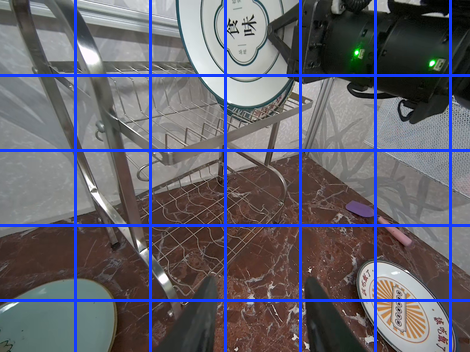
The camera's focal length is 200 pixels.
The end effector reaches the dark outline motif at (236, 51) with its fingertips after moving 3.8 centimeters left, 11.0 centimeters up and 28.7 centimeters forward.
